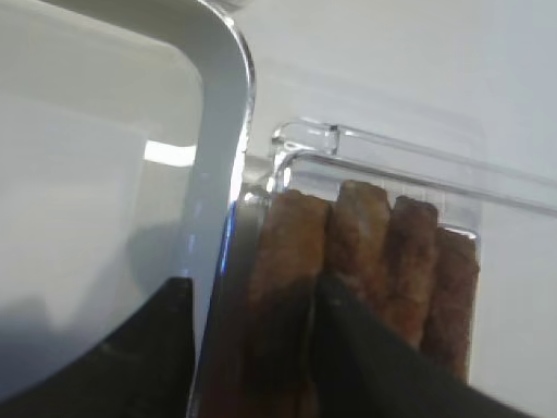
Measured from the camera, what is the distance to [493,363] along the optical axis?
25.1 cm

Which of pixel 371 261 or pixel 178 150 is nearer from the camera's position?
pixel 371 261

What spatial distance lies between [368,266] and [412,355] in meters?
0.046

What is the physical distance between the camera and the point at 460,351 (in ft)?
0.489

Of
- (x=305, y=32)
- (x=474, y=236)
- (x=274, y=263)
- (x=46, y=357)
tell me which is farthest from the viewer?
(x=474, y=236)

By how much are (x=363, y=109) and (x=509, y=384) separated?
0.146m

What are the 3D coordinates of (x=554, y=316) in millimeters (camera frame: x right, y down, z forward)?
(135, 53, 269)

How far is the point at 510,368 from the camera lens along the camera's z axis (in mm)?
255

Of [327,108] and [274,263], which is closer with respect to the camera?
[274,263]

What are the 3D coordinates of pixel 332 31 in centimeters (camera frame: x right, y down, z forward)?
(2.2, -7.4, 22.2)

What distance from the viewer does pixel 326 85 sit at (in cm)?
21.9

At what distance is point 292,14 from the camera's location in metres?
0.214

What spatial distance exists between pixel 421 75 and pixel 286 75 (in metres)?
0.067

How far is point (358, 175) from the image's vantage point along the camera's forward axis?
22.0cm

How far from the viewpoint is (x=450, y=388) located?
2.93 inches

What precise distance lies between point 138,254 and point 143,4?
0.274 feet

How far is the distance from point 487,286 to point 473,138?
0.226ft

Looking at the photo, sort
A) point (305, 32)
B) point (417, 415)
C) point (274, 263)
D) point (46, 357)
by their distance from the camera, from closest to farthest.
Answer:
point (417, 415), point (274, 263), point (46, 357), point (305, 32)

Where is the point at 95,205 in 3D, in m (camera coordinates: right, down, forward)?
(-0.062, -0.001, 0.177)

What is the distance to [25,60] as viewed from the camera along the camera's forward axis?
170mm

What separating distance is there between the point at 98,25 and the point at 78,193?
0.190 ft

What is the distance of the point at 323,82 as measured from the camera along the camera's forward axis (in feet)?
0.718

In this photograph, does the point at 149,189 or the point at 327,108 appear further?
the point at 327,108
